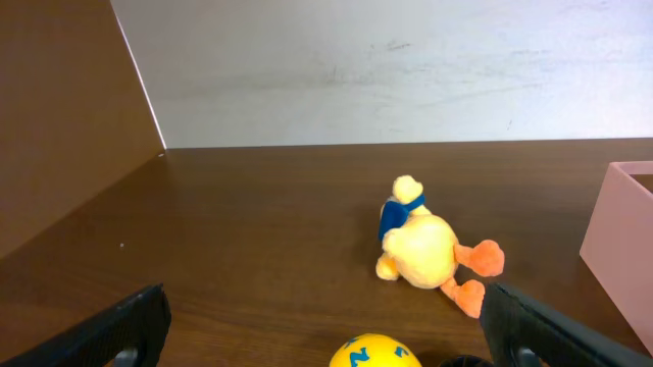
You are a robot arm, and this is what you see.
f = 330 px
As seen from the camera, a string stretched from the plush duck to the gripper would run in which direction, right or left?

Left.

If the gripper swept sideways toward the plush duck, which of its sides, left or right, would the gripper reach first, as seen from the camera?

Left.

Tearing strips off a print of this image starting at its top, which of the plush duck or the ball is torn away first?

The plush duck.

